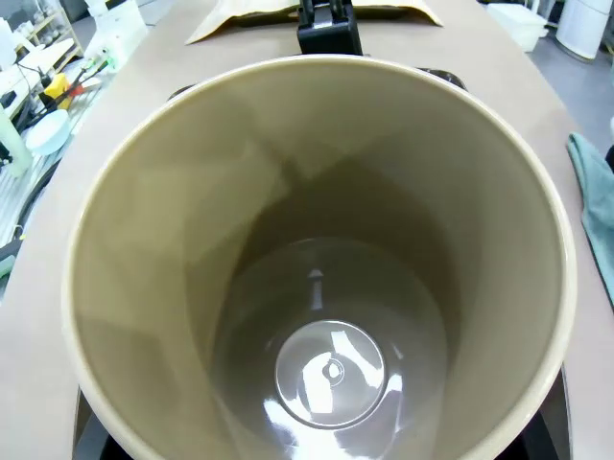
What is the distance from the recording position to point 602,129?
1.48 m

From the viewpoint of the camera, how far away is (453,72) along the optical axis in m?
0.33

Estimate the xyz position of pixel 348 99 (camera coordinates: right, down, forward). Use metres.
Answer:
(0.013, -0.048, 0.112)

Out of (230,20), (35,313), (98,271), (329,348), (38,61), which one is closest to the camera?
(98,271)

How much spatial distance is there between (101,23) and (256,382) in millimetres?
864

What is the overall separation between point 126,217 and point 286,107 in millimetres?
65

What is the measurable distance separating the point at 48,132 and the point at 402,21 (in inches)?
26.63

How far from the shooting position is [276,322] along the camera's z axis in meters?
0.15

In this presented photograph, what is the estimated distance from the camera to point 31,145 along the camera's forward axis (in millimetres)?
529

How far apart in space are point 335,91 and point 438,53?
33.1cm

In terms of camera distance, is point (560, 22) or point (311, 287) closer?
point (311, 287)

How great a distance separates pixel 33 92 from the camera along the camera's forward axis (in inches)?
24.72

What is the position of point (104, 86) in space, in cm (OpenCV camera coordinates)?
(-50.5, -36.9, 68.6)

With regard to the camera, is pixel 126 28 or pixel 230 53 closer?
pixel 230 53

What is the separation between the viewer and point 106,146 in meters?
0.32

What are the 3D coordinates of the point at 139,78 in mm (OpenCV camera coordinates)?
(-232, -217, 396)

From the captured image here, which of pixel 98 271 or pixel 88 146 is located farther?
pixel 88 146

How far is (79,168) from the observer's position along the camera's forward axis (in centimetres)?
31.2

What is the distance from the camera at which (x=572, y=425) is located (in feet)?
0.49

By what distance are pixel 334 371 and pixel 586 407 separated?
174mm

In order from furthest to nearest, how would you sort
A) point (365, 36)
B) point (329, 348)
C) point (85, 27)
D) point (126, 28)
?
point (85, 27), point (126, 28), point (365, 36), point (329, 348)

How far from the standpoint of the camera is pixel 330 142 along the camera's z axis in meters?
0.13

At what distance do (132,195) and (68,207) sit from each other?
26.2 cm
